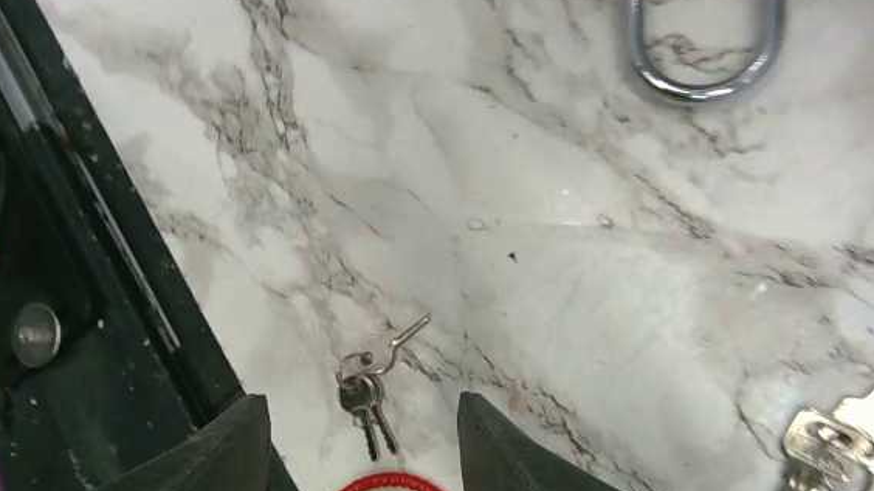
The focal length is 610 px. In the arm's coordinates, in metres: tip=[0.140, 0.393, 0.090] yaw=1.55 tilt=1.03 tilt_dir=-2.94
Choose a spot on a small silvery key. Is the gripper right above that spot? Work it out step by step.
Small silvery key: at (832, 449)
Going straight down, the gripper lands at: (443, 405)
Offset right in the image ~ 0.118 m
Offset up in the image ~ -0.015 m
Image right, in the arm's axes = (cos(yaw), sin(yaw)) = (cos(1.55), sin(1.55)) = (0.021, 1.000)
Image up, in the arm's axes = (-sin(yaw), cos(yaw)) = (-1.000, 0.021)
Move = offset right * image right + offset up * image up = 0.118 * (0.021, 1.000) + (-0.015) * (-1.000, 0.021) = (0.017, 0.118) m
New position = tip + move = (0.140, 0.393) + (0.017, 0.118) = (0.157, 0.511) m
Distance to move = sqrt(0.017**2 + 0.118**2) = 0.119 m
Lined up (within 0.02 m)? 0.119 >= 0.02, so no
